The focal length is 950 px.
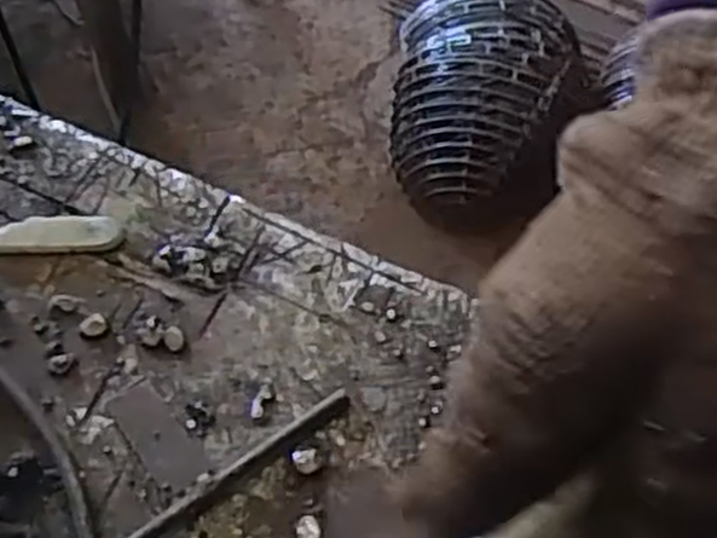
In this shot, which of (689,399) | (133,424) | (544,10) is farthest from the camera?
(544,10)

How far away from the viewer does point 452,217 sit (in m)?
1.35

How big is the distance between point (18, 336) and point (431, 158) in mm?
1056

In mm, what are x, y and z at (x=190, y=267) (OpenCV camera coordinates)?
(-58, 0, 329)

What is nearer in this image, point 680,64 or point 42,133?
point 680,64

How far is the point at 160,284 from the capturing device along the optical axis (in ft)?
1.08

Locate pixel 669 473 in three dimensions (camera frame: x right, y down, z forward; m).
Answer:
(0.069, 0.045, 0.210)

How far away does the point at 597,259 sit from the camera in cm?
21.1

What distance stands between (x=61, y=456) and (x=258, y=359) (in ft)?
0.23

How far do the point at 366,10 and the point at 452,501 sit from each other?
1.41 meters

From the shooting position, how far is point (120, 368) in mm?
314

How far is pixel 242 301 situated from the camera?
323 millimetres

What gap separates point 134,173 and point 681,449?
0.22 m

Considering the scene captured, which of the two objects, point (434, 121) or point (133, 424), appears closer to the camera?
point (133, 424)

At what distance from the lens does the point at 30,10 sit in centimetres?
156.7

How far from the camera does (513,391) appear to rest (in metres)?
0.22

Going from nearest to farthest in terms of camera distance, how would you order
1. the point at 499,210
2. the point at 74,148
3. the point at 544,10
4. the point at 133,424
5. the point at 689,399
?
the point at 689,399 → the point at 133,424 → the point at 74,148 → the point at 499,210 → the point at 544,10

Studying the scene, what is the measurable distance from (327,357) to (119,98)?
47.27 inches

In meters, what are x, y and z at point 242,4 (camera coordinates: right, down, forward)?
(-0.190, -0.432, 1.576)

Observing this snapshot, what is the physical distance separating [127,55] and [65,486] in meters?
1.23

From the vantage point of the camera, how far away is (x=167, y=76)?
148.6 cm

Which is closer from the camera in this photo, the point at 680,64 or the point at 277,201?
the point at 680,64

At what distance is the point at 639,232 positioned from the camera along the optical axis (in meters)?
0.21
